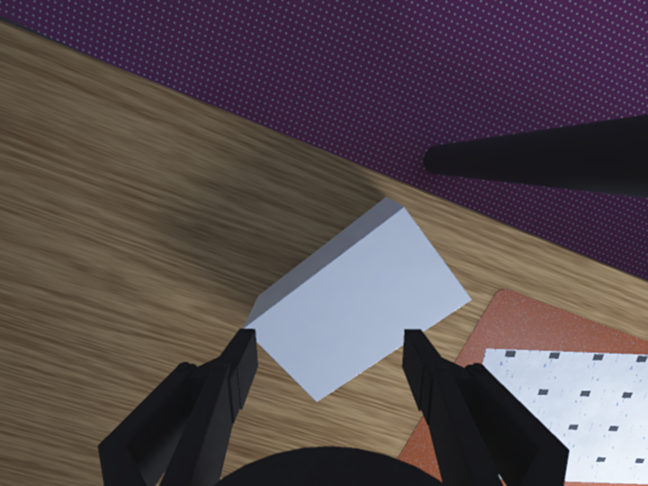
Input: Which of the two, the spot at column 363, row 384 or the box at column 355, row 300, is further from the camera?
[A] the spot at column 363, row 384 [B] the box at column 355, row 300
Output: [A]
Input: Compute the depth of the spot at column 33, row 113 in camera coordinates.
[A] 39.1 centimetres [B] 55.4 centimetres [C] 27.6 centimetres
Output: [C]
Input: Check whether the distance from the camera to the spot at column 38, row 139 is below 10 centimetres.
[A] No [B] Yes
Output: [A]
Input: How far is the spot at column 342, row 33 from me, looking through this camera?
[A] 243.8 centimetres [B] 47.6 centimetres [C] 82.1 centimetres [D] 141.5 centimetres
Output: [C]
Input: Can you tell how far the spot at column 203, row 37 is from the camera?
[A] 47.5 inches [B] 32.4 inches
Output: [B]
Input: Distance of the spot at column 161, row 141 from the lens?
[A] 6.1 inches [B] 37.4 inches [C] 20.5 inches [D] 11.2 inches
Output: [D]
